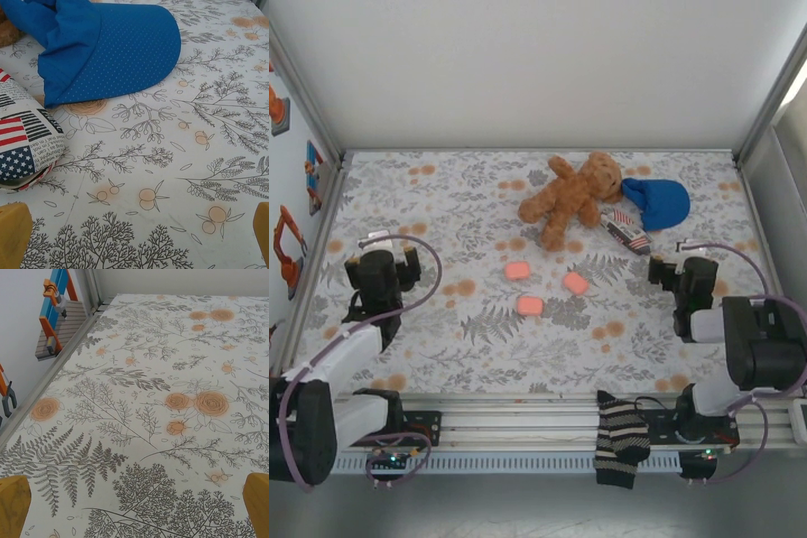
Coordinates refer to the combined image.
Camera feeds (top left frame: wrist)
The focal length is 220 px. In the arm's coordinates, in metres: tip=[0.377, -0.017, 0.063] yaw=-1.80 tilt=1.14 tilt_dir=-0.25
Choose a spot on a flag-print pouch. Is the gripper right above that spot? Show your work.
Flag-print pouch: at (3, 143)
Going straight down, the gripper lands at: (138, 242)
Error right in the picture ~ -0.084 m
Error up in the picture ~ 0.047 m
Picture right, in the arm's axes = (cos(yaw), sin(yaw)) = (cos(-1.80), sin(-1.80)) = (-0.227, -0.974)
Picture up, in the arm's axes = (-sin(yaw), cos(yaw)) = (0.974, -0.227)
Move = error right * picture right + error up * picture up = -0.084 * (-0.227, -0.974) + 0.047 * (0.974, -0.227) = (0.065, 0.071) m
Goal = tip + move = (0.377, -0.017) + (0.065, 0.071) = (0.442, 0.054) m
Length of the move = sqrt(0.065**2 + 0.071**2) = 0.096 m
Lined up (within 0.02 m)? 0.096 >= 0.02, so no
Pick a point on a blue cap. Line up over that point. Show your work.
Blue cap: at (107, 47)
Going straight down, the gripper lands at: (138, 242)
Error right in the picture ~ -0.031 m
Error up in the picture ~ 0.153 m
Picture right, in the arm's axes = (cos(yaw), sin(yaw)) = (cos(-1.80), sin(-1.80)) = (-0.227, -0.974)
Picture up, in the arm's axes = (-sin(yaw), cos(yaw)) = (0.974, -0.227)
Move = error right * picture right + error up * picture up = -0.031 * (-0.227, -0.974) + 0.153 * (0.974, -0.227) = (0.156, -0.005) m
Goal = tip + move = (0.377, -0.017) + (0.156, -0.005) = (0.533, -0.022) m
Length of the move = sqrt(0.156**2 + (-0.005)**2) = 0.156 m
Already lined up (within 0.02 m)? 0.156 >= 0.02, so no
